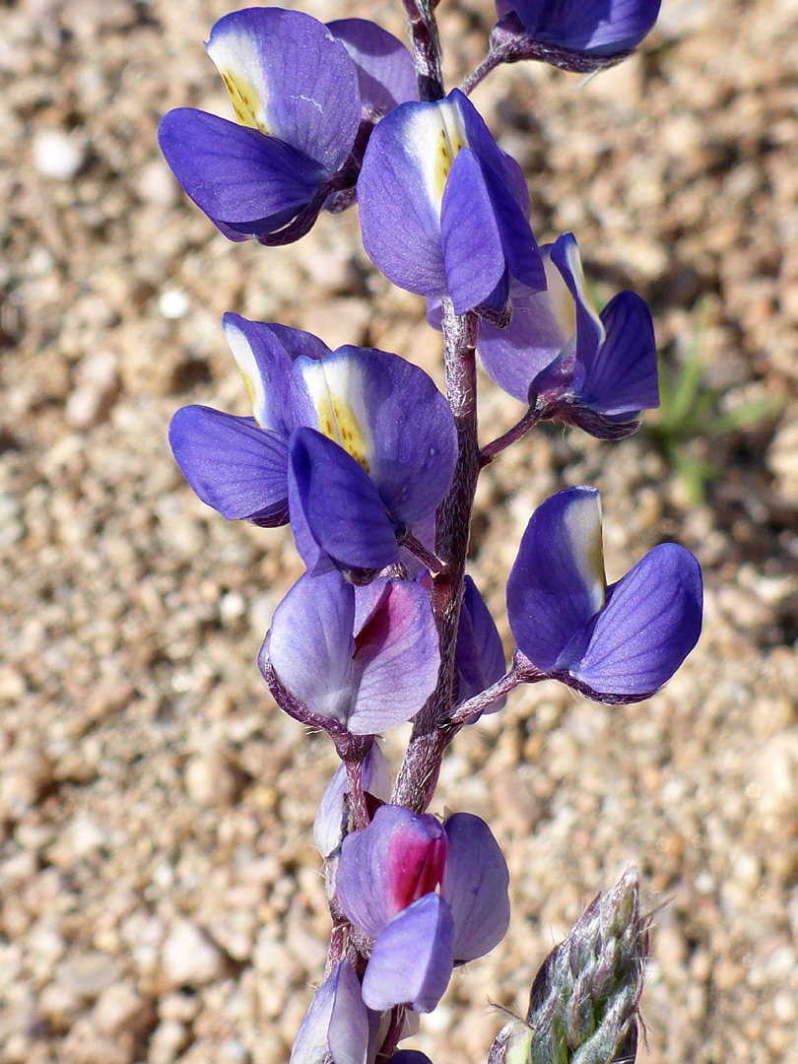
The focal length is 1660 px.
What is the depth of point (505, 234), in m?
0.101
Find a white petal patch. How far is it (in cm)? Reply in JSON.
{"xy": [587, 544], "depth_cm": 11.2}
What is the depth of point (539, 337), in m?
0.114
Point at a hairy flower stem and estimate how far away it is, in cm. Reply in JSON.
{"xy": [452, 575], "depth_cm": 11.2}
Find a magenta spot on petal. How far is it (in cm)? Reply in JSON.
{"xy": [417, 864], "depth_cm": 10.6}
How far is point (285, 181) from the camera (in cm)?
10.8
